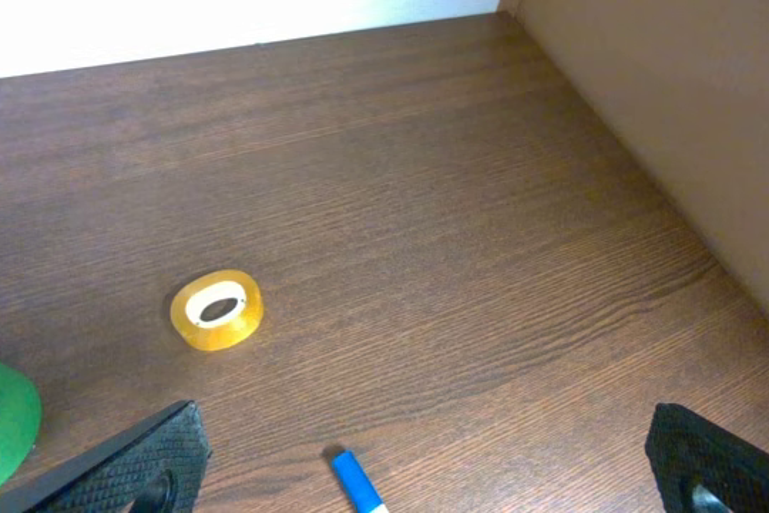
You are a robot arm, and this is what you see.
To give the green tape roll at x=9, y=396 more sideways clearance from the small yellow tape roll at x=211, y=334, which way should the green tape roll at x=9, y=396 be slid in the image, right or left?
left
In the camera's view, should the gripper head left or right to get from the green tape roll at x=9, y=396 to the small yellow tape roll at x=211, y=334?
right
